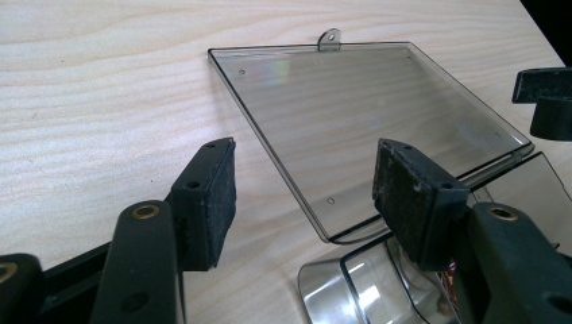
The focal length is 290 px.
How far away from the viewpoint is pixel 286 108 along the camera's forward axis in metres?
0.176

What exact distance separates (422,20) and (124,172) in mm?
298

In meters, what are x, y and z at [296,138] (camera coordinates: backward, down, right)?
(-0.171, -0.014, 0.006)

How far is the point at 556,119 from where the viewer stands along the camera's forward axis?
0.157 m

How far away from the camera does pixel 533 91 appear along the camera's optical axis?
0.207 metres

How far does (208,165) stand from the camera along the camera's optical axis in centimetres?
8.1

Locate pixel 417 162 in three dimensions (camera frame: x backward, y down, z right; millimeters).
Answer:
(-84, 0, 38)

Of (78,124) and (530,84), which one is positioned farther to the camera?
(530,84)

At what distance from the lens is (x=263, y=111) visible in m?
0.168

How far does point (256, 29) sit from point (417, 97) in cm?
13.7

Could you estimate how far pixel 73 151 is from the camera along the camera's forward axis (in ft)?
0.397

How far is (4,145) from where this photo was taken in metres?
0.112

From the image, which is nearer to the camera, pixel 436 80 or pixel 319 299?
pixel 319 299

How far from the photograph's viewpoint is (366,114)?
0.203m

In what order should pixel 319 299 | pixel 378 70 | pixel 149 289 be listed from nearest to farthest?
1. pixel 149 289
2. pixel 319 299
3. pixel 378 70

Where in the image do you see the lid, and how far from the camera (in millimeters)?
(367,127), 199 millimeters

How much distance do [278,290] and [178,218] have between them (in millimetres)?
81

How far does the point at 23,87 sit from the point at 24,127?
0.75 inches
